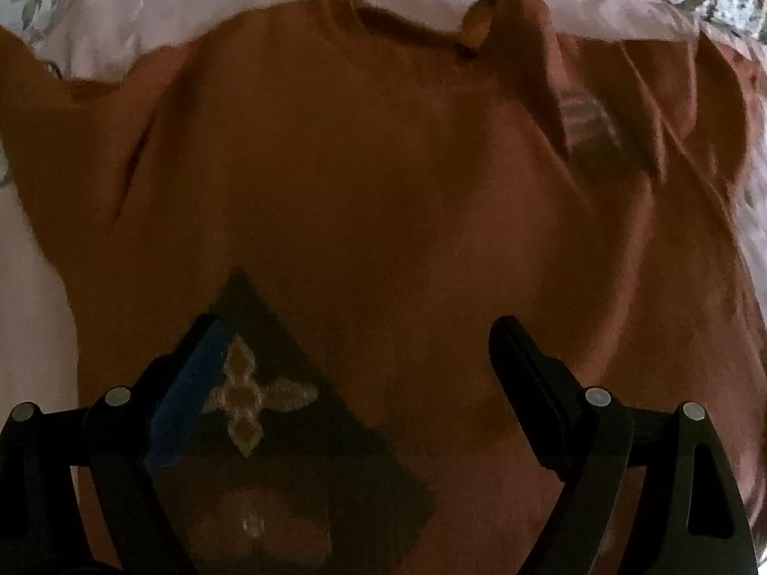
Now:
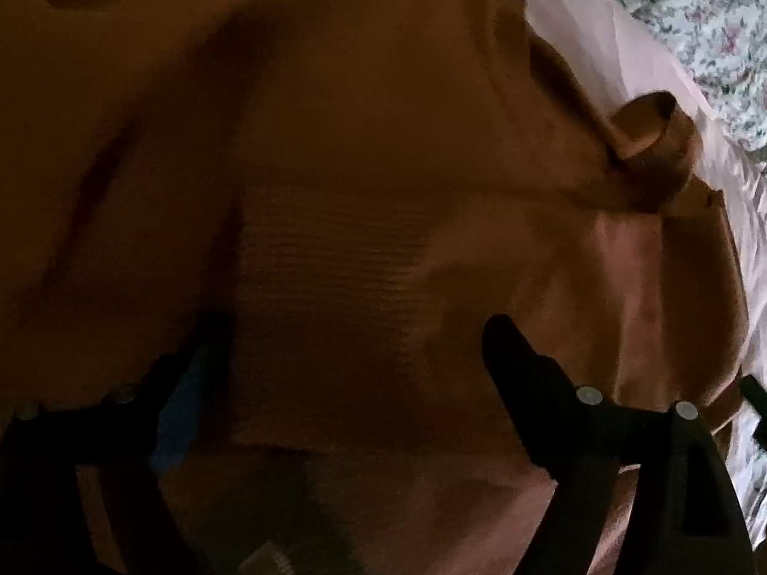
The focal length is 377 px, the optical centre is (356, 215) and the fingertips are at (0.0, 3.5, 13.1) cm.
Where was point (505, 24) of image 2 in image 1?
[339, 11]
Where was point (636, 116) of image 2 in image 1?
[475, 15]
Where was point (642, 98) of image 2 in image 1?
[474, 1]
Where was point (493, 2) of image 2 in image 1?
[326, 3]
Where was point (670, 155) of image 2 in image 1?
[511, 26]
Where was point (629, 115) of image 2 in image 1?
[471, 18]
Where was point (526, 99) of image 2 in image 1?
[368, 49]
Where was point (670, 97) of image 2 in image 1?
out of view
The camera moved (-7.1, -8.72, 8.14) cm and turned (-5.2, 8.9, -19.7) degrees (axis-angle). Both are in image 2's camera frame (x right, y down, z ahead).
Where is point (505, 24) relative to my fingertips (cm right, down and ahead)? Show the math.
Same point in image 1: (339, 11)
Lens distortion: too large to triangulate
Estimated depth ≈ 16.7 cm
Right of the camera ≈ 7.7 cm
Down from the camera ≈ -9.9 cm
Offset = (right, down, depth) − fingertips = (7.7, -9.9, 16.7) − (0.0, 3.5, 13.1) = (7.7, -13.4, 3.6) cm
Is that point where the fingertips would close? no
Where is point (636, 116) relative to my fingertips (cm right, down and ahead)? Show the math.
Same point in image 1: (475, 15)
Lens distortion: too large to triangulate
Estimated depth ≈ 18.3 cm
Right of the camera ≈ 17.6 cm
Down from the camera ≈ -6.3 cm
Offset = (right, down, depth) − fingertips = (17.6, -6.3, 18.3) − (0.0, 3.5, 13.1) = (17.6, -9.8, 5.2) cm
Is that point where the fingertips would close? no
